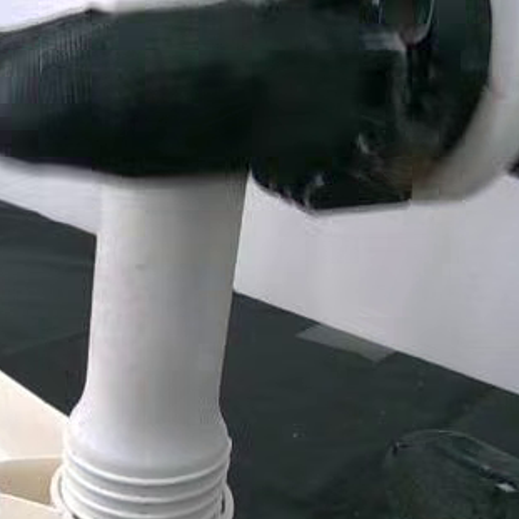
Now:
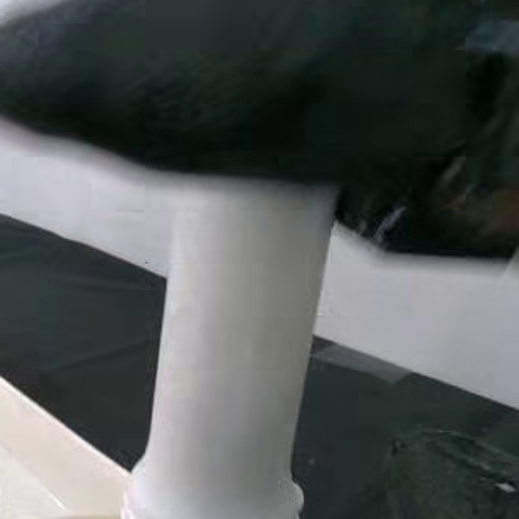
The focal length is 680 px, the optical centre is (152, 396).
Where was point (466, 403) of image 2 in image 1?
[449, 381]
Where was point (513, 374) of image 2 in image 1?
[497, 352]
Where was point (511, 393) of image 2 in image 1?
[495, 371]
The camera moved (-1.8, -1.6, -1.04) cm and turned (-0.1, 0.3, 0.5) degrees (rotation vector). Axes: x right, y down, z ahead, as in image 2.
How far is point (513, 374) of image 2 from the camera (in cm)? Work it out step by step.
Same point in image 1: (497, 352)
Lens distortion: small
Corrected for the turn = (497, 352) rotated by (0.1, -0.3, -0.5) degrees = (492, 348)
Parallax in y = 348 - 374 = -26 px
Pixels from centre = 348 - 396 = -48 px
Depth = (focal length · move down - pixels from centre · move ahead) / parallax = (680 · (-1.6) - (-48) · (-1.04)) / (-26) = (-1088 - 49.92) / (-26) = -1137.92 / (-26) = 43.8 cm
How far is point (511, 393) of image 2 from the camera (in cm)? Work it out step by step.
Same point in image 1: (495, 371)
Lens distortion: small
Corrected for the turn = (495, 371) rotated by (0.1, -0.3, -0.5) degrees = (490, 367)
Parallax in y = 367 - 393 = -26 px
Pixels from centre = 367 - 396 = -29 px
Depth = (focal length · move down - pixels from centre · move ahead) / parallax = (680 · (-1.6) - (-29) · (-1.04)) / (-26) = (-1088 - 30.16) / (-26) = -1118.16 / (-26) = 43.0 cm
